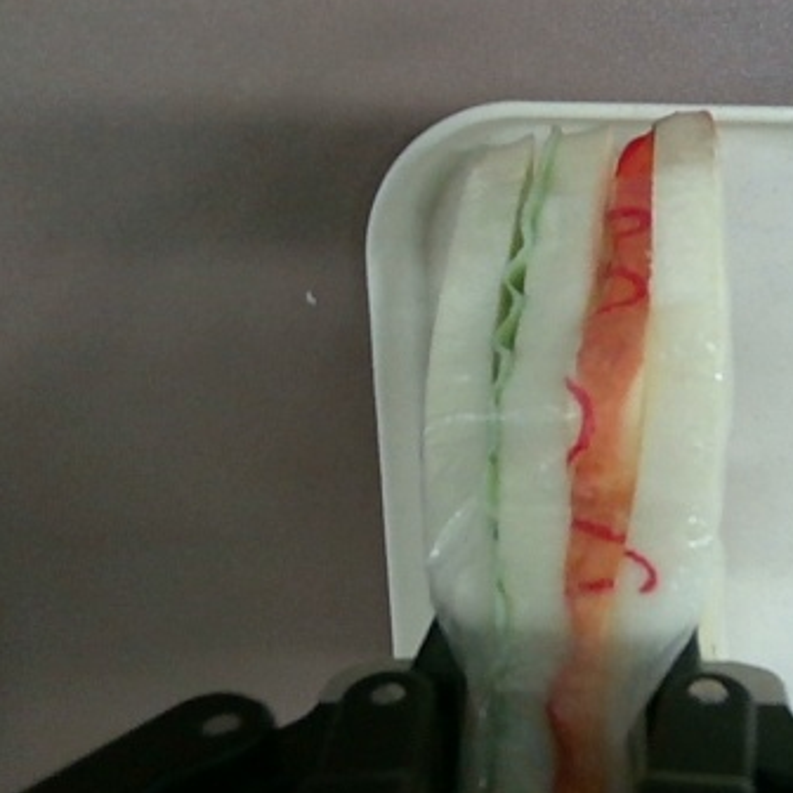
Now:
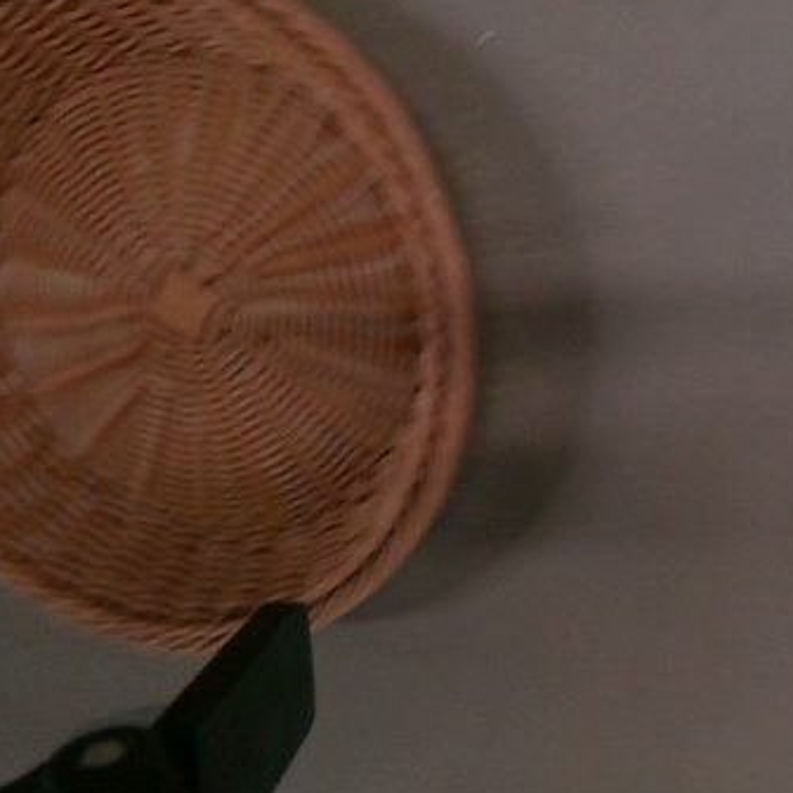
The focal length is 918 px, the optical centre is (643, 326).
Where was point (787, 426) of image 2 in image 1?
hidden
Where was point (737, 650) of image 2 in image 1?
out of view
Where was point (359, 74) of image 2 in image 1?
out of view
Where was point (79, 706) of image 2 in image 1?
out of view
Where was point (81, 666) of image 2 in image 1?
out of view
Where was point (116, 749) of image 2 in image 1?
on the gripper
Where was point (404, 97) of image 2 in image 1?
out of view
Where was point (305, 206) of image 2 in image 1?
out of view
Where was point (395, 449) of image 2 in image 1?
out of view
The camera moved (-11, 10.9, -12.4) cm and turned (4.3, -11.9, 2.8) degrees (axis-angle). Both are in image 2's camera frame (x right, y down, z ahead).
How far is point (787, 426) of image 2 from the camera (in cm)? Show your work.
In image 1: hidden, so can't triangulate
Estimated depth ≈ 38.2 cm
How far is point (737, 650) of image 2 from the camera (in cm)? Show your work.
In image 1: out of view, so can't triangulate
Estimated depth ≈ 40.6 cm
